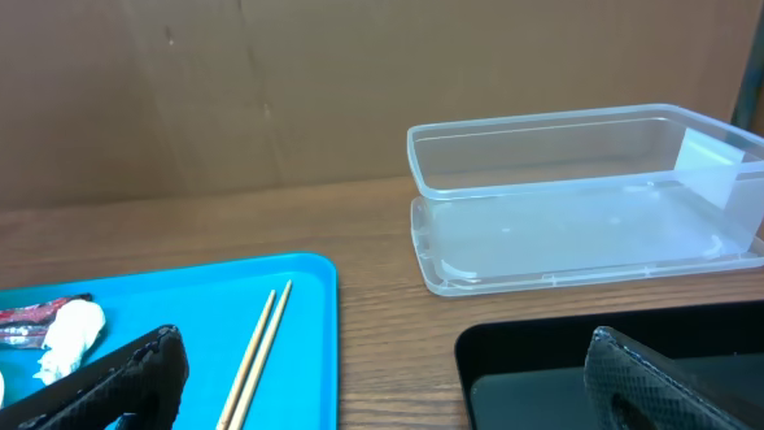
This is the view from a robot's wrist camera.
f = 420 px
- distance left right from fingers to the black tray near (734, 341)?
- 248 mm to the right.
- How much more forward travel do the fingers need to be level with the black tray near (734, 341)?
- About 156 mm.
